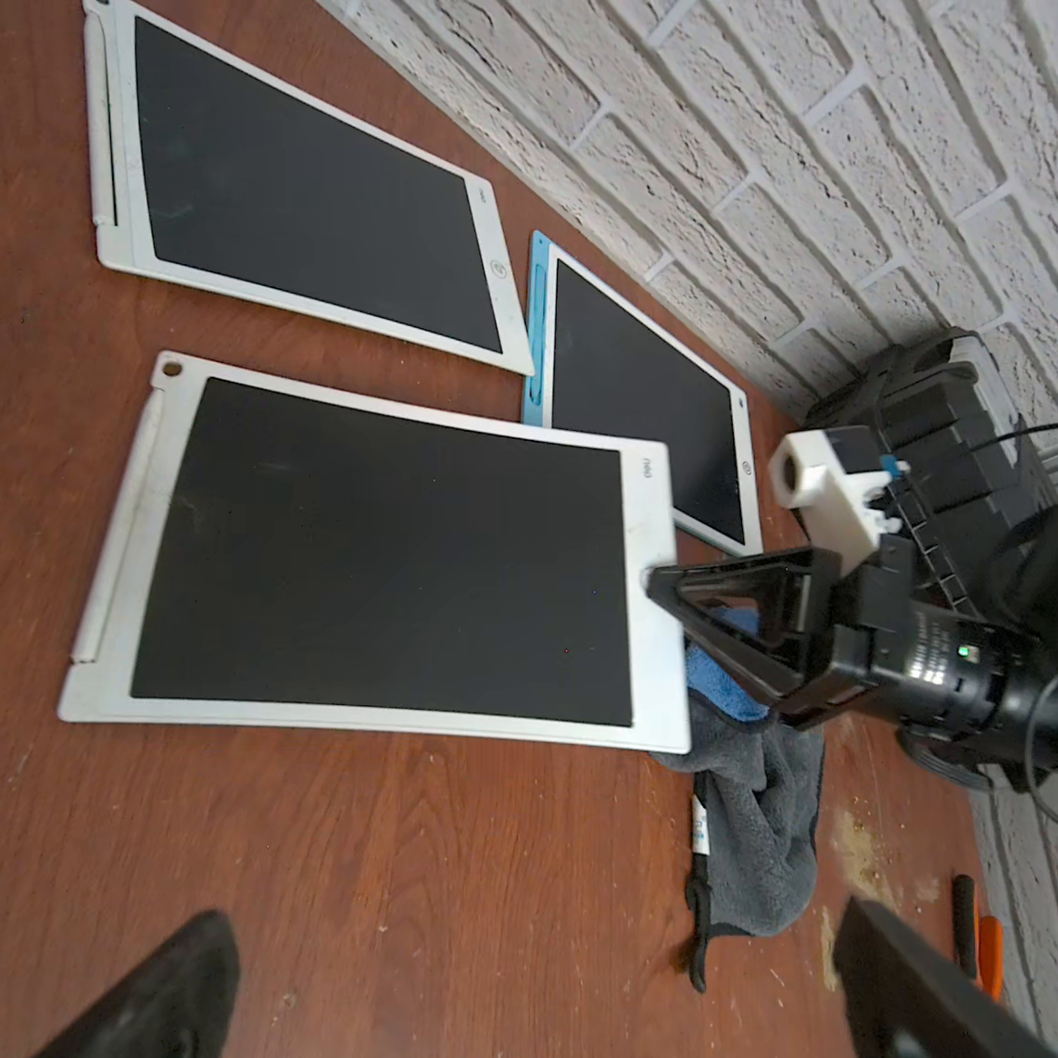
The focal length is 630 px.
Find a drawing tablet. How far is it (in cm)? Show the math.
Pixel: (258, 198)
Edges: (89, 125), (501, 233)
Apparent span = √((501 - 89)² + (233 - 125)²) = 426 px
Actual span ≈ 24.4 cm
Distance from the camera = focal length × actual span / apparent span = 630 × 24.4 / 426 = 36.1 cm
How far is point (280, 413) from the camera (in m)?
0.305
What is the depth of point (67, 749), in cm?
23.0
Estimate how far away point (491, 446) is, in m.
0.334
